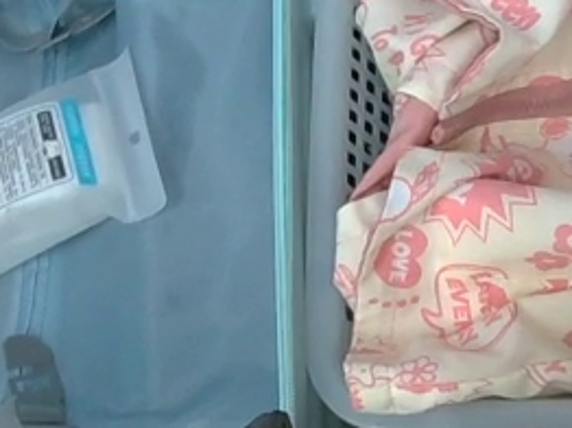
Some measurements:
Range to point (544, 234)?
About 316 mm
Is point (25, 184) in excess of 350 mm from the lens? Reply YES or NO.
YES
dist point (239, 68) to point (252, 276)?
About 127 mm
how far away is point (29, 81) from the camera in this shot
About 604 mm
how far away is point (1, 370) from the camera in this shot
About 537 mm
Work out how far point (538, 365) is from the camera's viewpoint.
About 322 mm
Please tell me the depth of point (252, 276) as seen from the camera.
About 480 mm
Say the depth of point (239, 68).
About 526 mm
